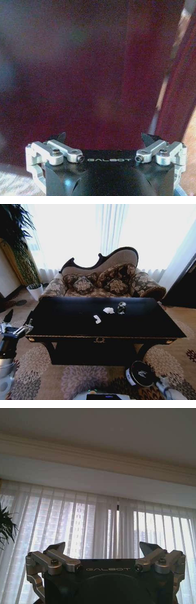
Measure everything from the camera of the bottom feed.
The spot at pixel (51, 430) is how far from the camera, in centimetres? 175cm
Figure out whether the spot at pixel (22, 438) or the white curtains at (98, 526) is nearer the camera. The spot at pixel (22, 438)
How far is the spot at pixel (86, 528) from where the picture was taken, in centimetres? 255cm
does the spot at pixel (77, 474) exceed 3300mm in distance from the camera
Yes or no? No
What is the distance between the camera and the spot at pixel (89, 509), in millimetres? 2692mm
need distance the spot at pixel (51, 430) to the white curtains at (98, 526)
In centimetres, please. 153cm
